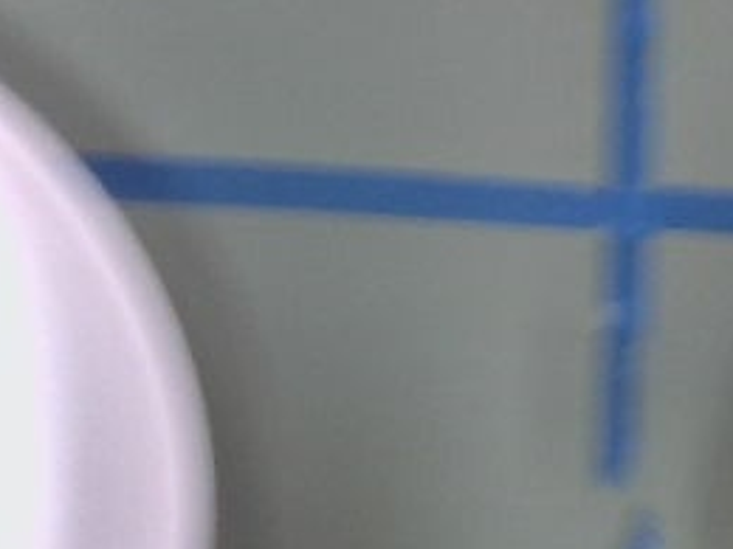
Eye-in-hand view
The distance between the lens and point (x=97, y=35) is 28.8cm.
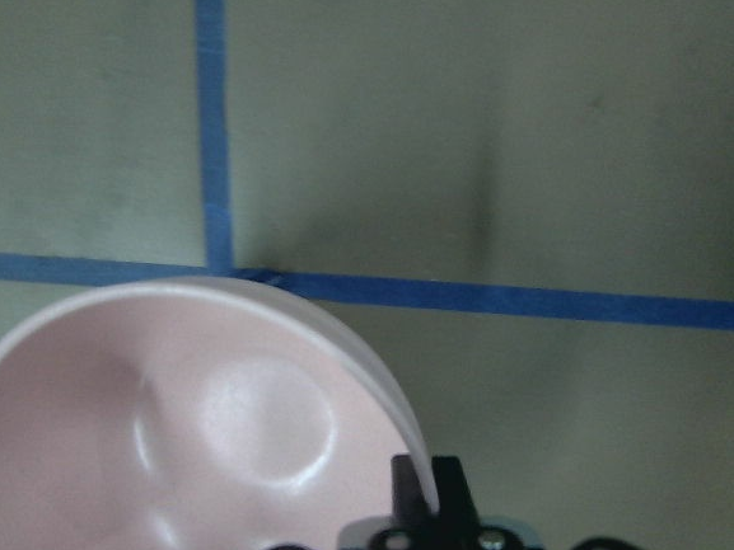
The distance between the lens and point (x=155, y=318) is 16.1cm.
